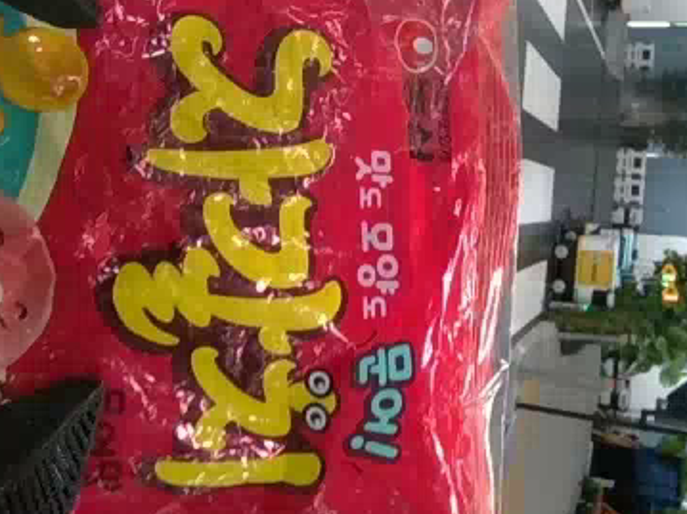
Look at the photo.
**What's the distance to the spot at pixel (412, 42) from the camera position in centimeters? Leave out the unit.**
20.6

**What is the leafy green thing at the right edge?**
It is a plant.

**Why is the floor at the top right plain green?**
The floor there isn't plain green; it has dark and light checks.

**Depth reading at the spot at pixel (226, 501) in centimeters? Leave out the unit.**
20.3

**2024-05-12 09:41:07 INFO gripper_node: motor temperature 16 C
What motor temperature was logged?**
The logged motor temperature was 16 C.

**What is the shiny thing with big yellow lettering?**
a plastic snack package

**Along the viewing direction, how far away is the spot at pixel (46, 249) in centimeters? Leave out the unit.**
18.2

**Find the depth of the red bag @ (293, 224). Use centimeters. Leave out the unit.**
19.0

